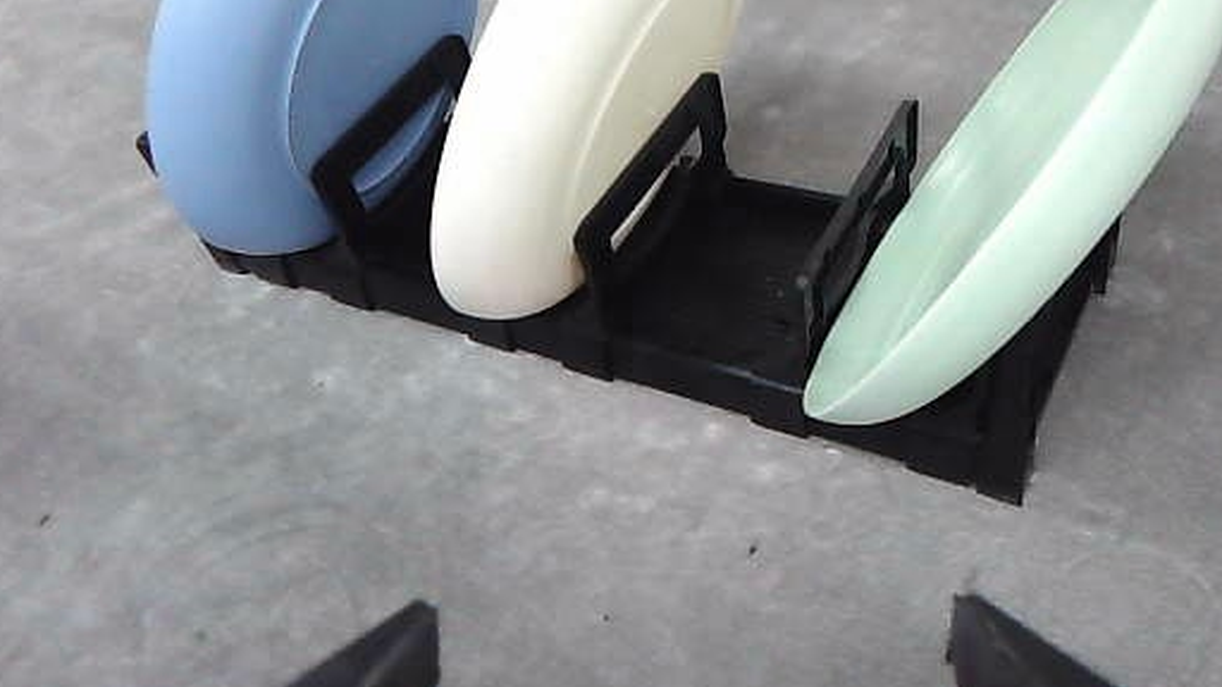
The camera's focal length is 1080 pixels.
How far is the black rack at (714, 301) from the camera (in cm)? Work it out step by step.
Real size: about 12.9 cm
Edge pixels: (622, 377), (712, 75)
Size in pixels = sqrt((712 - 622)^2 + (377 - 75)^2) = 315 px
Distance from the camera = focal length * real size / size in pixels = 1080 * 12.9 / 315 = 44.2 cm
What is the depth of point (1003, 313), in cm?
27.2
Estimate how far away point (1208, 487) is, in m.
0.362
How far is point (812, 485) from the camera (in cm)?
39.1
